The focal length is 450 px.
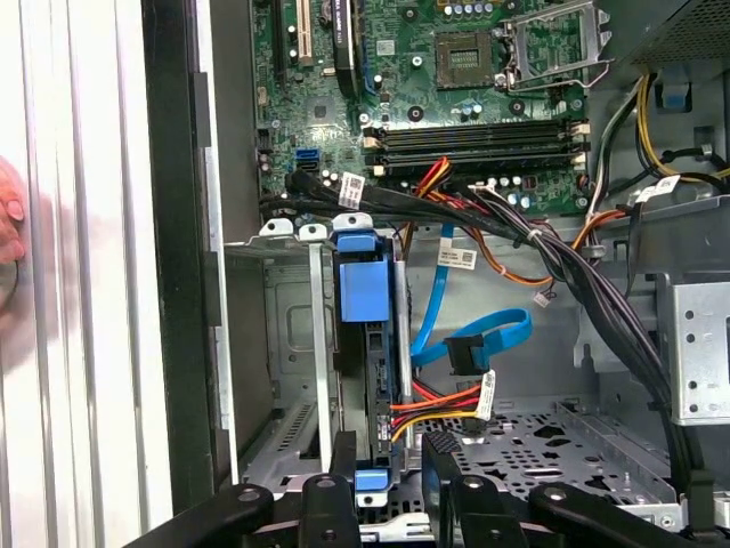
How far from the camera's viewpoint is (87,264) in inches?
14.58

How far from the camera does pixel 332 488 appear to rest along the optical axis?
10.7 cm

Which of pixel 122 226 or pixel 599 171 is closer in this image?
pixel 599 171

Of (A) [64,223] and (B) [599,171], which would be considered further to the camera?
(A) [64,223]

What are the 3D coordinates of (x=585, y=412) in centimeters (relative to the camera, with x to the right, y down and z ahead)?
(16.9, 10.1, 34.0)

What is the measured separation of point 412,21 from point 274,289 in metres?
0.229

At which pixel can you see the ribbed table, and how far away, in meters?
(91, 343), 0.371 meters

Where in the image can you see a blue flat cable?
(489, 336)

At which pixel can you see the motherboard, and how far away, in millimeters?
(457, 69), 334 millimeters

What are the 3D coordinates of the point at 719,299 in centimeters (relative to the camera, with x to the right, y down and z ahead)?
(15.1, 0.9, 19.0)

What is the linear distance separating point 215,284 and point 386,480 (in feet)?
0.372

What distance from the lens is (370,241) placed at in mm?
196

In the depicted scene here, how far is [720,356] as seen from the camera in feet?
0.624

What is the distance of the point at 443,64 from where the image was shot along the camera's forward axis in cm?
33.5

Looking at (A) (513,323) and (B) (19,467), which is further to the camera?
(B) (19,467)

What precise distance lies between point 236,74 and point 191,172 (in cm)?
14.5

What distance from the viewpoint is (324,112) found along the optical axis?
340mm

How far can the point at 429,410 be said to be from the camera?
0.669ft

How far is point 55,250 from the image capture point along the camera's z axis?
372 millimetres

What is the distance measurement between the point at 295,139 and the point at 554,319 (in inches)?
9.53
